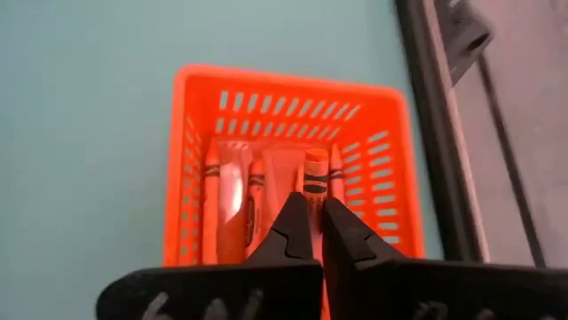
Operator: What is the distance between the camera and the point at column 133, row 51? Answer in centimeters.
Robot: About 16.9 centimeters.
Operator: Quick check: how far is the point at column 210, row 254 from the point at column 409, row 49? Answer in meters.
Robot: About 0.212 meters.
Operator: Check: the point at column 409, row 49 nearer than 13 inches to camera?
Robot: Yes.
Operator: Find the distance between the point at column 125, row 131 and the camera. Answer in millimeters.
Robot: About 156 millimeters.
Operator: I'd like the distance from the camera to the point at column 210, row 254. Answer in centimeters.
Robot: About 14.3 centimeters.
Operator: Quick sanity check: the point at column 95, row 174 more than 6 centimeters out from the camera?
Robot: Yes.
